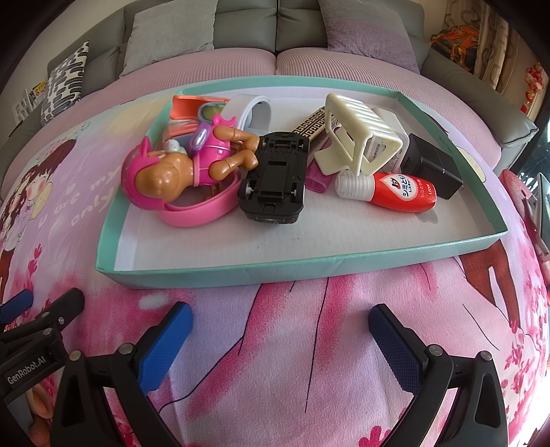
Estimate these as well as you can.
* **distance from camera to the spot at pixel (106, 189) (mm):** 151
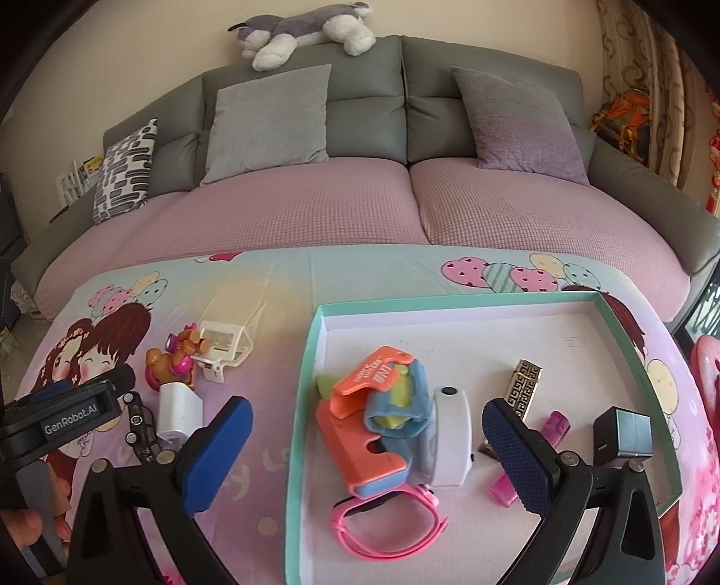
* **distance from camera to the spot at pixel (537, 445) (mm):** 69
